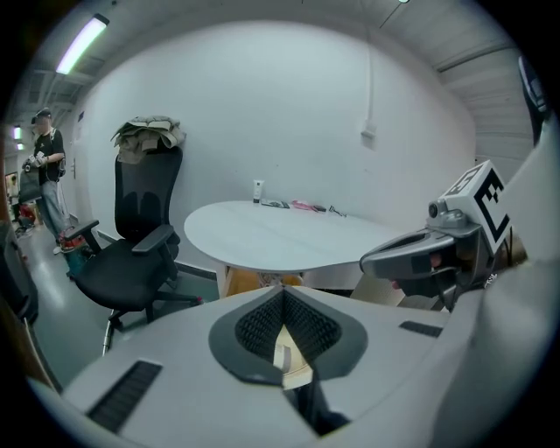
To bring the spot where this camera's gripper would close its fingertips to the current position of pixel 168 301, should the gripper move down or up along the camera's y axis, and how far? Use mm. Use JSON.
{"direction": "down", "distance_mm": 533}

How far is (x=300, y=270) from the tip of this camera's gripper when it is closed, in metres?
0.141

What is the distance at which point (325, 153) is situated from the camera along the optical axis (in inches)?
27.53

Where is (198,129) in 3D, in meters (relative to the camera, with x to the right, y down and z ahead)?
(-0.503, -0.572, 0.635)

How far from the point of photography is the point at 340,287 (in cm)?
107.1

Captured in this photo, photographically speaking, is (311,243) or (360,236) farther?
(360,236)

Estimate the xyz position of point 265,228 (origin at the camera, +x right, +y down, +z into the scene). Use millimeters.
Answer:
(-43, 19, 390)

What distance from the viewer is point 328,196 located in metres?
0.781

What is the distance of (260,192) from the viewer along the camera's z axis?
65.0cm

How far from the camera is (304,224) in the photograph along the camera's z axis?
1.604 ft

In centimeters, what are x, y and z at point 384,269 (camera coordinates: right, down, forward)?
(11.0, 5.0, 11.3)

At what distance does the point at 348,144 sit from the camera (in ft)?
2.226

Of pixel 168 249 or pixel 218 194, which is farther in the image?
pixel 218 194

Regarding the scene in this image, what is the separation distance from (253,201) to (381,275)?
0.621 meters

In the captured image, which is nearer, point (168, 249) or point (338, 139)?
point (168, 249)

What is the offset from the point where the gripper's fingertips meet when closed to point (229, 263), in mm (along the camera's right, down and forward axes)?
(-99, 21, 113)

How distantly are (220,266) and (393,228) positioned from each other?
117.9 cm

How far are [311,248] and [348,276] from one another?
3.152ft

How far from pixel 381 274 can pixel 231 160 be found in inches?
32.61

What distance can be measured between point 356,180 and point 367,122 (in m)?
0.380

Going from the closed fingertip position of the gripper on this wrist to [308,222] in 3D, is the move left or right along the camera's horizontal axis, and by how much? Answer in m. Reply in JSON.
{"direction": "right", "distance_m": 0.105}

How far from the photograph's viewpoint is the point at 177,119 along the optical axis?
23.42 inches

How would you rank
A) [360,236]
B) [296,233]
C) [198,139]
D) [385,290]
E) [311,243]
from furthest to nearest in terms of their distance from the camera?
[198,139]
[385,290]
[360,236]
[296,233]
[311,243]

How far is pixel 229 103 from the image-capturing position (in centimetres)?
59.0

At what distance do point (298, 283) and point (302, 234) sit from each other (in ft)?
0.486

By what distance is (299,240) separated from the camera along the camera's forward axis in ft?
1.178

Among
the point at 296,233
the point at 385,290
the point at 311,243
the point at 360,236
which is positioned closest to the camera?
the point at 311,243
